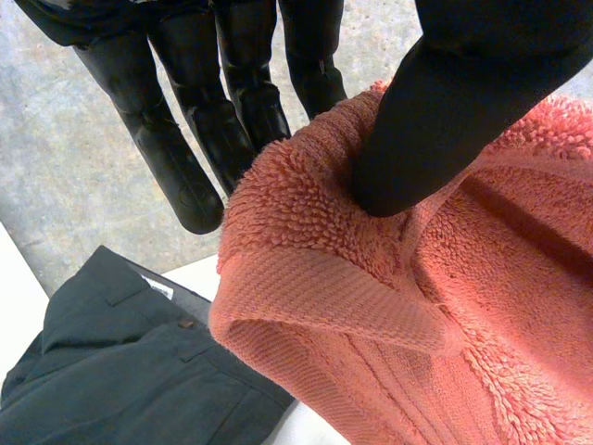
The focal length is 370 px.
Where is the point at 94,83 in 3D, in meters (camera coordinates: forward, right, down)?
(0.586, -0.329, -0.231)

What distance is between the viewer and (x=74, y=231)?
644 millimetres

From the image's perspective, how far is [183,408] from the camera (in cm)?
30.3

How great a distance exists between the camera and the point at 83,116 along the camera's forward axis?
1.953 ft

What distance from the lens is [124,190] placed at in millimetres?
643

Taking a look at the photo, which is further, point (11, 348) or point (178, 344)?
point (11, 348)

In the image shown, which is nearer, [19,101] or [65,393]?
[65,393]

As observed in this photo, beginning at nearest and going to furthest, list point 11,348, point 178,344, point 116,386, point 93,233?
1. point 116,386
2. point 178,344
3. point 11,348
4. point 93,233

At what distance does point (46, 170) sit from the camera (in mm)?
606

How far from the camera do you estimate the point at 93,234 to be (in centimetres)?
65.2

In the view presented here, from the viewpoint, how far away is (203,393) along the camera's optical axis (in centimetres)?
31.6

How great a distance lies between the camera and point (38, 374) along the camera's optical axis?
0.344 metres

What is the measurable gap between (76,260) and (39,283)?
0.076 m

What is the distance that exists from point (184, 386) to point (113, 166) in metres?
0.447

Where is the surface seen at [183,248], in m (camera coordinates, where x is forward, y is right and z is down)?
(0.697, -0.218, 0.045)

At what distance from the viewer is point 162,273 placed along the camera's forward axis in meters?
0.700

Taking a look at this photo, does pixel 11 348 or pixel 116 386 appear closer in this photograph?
pixel 116 386

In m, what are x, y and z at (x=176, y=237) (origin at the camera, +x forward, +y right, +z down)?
(0.688, -0.229, 0.023)

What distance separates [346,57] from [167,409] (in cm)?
62.0

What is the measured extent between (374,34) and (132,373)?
658 millimetres

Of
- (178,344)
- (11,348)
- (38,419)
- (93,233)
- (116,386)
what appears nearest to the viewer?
(38,419)

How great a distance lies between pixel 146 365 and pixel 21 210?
1.482 feet

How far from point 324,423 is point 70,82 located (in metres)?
0.619
